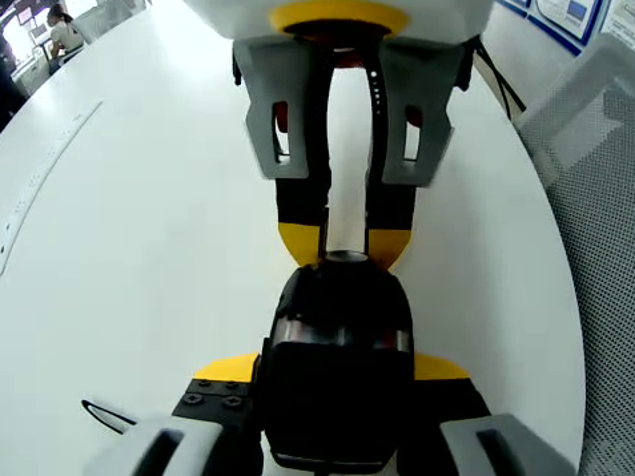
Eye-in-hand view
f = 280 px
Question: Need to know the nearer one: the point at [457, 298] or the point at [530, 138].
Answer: the point at [457, 298]

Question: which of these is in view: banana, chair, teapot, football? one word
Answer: Chair

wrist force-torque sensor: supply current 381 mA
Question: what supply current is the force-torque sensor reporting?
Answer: 381 mA

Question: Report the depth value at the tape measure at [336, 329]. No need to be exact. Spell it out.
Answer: seventy-five millimetres

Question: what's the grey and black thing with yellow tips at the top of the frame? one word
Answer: Gripper

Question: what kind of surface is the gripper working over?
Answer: It's a smooth white tabletop.

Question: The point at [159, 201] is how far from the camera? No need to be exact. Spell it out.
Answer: one hundred ninety-six millimetres

